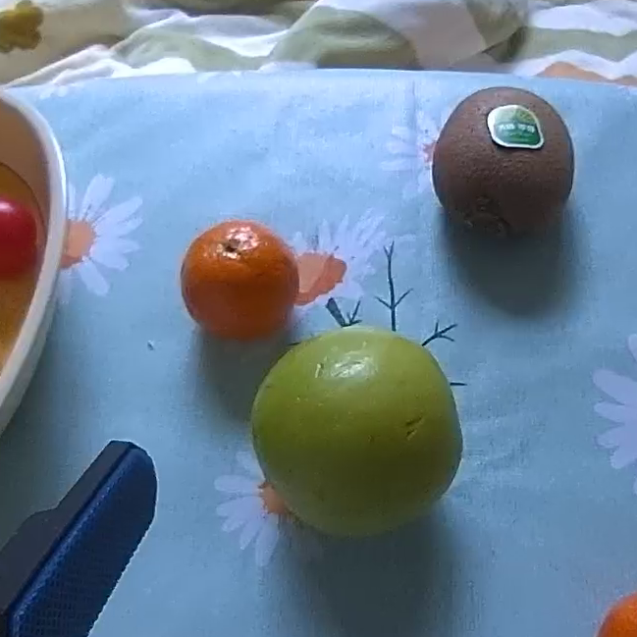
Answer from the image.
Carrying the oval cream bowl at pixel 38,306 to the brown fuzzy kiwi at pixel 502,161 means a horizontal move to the right in the frame.
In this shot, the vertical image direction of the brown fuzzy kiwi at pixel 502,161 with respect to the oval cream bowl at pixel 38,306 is up.
